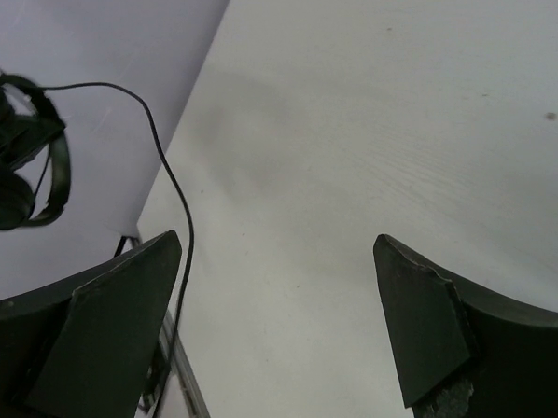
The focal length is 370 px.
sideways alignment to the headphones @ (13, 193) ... Left 9.5 inches.
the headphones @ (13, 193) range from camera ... 12.6 inches.
